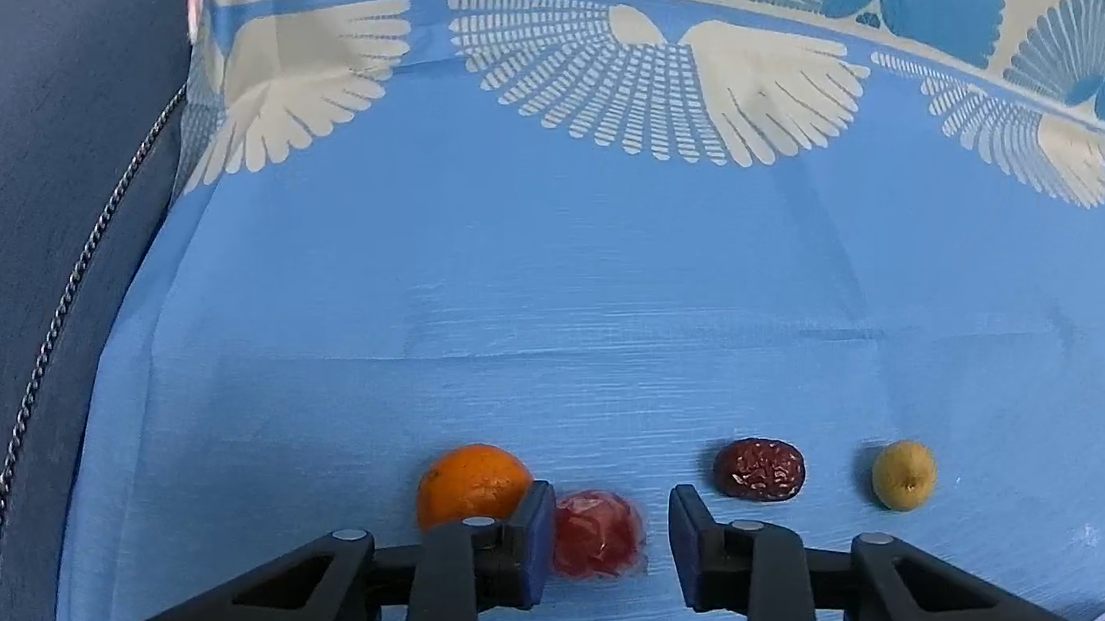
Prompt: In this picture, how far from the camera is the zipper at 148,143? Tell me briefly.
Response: The camera is 225 mm from the zipper at 148,143.

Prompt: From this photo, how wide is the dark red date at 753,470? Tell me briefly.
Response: My estimate is 22 mm.

